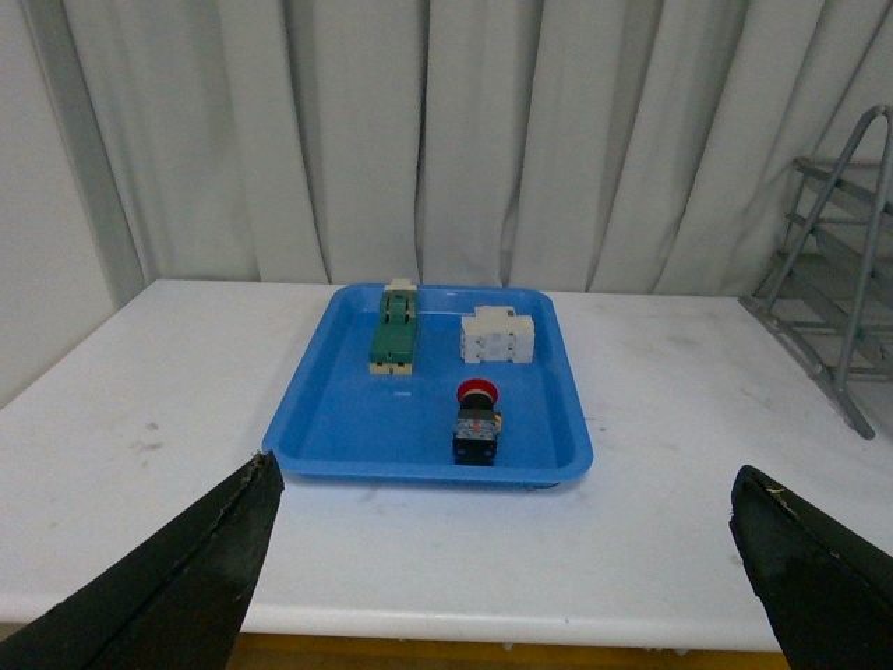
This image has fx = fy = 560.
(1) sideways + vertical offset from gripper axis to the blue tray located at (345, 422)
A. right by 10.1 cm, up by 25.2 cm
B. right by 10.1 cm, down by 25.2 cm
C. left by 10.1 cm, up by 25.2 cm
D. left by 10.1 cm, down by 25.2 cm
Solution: D. left by 10.1 cm, down by 25.2 cm
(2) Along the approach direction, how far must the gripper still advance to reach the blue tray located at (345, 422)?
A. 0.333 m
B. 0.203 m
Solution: A. 0.333 m
